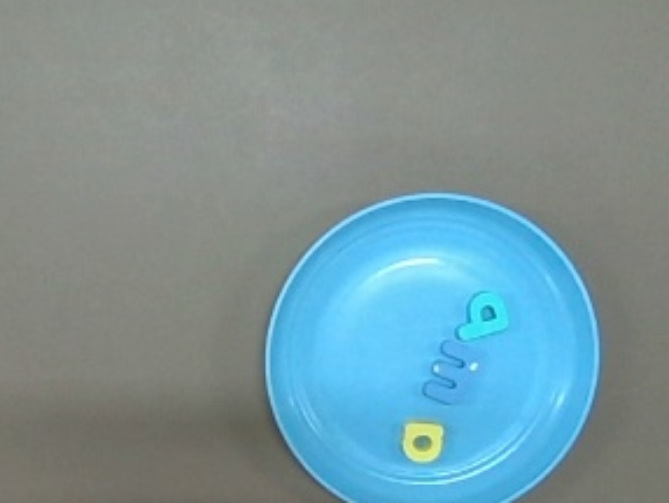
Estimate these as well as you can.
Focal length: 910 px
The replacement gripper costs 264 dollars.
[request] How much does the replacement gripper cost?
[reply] 264 dollars
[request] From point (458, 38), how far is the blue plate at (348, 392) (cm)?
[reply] 22.2
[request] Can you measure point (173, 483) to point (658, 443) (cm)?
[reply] 30.5
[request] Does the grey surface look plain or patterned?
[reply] Plain
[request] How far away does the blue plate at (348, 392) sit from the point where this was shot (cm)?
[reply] 55.2
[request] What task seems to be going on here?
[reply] Small letter-shaped pieces seem to be getting placed or arranged, perhaps to spell something.
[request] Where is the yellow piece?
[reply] The yellow piece is on the blue plate.
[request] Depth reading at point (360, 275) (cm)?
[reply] 54.9
